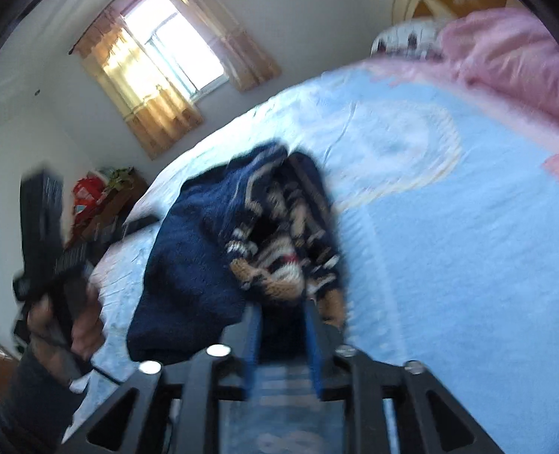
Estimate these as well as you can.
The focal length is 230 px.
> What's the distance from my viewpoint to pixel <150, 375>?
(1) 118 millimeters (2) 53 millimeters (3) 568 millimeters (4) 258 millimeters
2
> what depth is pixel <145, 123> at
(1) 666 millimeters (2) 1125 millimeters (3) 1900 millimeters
3
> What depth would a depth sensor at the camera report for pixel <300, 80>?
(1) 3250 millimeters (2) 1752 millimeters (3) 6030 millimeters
2
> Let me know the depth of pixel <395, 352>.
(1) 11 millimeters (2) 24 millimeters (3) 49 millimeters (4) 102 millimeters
4
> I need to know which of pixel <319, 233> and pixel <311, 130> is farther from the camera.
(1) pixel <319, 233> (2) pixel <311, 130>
2
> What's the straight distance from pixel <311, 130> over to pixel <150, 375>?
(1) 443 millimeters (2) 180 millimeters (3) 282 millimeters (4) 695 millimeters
1
